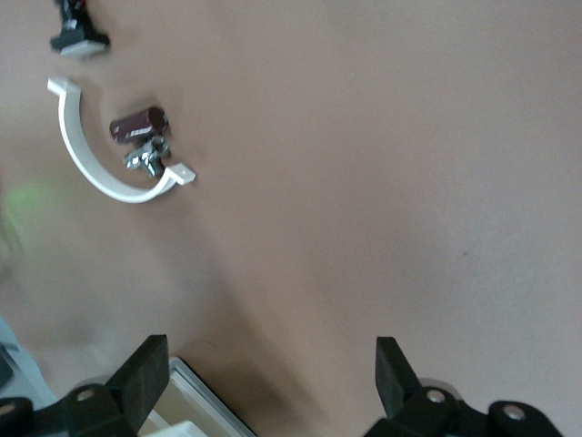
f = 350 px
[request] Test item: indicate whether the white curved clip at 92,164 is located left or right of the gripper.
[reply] Easy: left.
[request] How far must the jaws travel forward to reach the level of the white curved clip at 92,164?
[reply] 29 cm along the approach axis.
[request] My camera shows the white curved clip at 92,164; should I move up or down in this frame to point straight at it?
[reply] Up, in its own frame.
